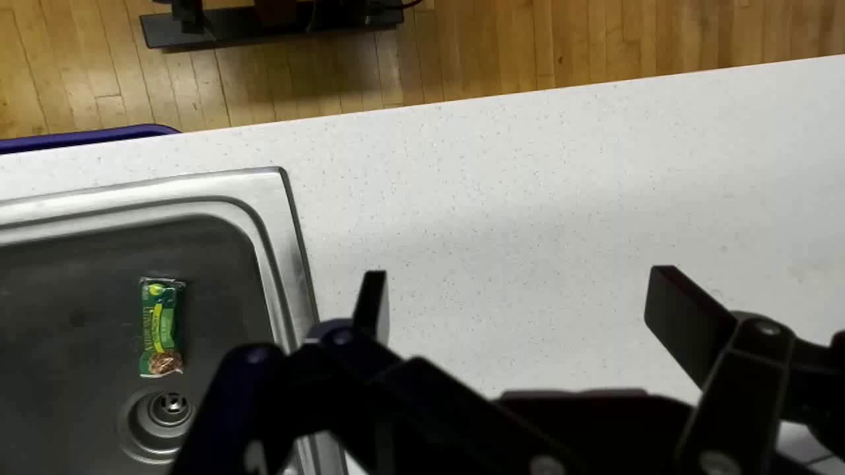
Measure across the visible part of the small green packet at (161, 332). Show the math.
Real size ≈ 12.9 cm
Endpoints: (161, 377), (163, 278)
Size in the image = √((163 − 161)² + (377 − 278)²) = 99 px
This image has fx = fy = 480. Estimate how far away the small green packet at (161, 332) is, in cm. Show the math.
Depth = focal length × real size ÷ size in the image = 480 × 12.9 ÷ 99 = 62.5 cm
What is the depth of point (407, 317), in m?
0.55
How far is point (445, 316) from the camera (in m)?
0.56
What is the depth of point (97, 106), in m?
1.17
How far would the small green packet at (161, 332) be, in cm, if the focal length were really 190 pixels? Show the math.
Depth = focal length × real size ÷ size in the image = 190 × 12.9 ÷ 99 = 24.8 cm
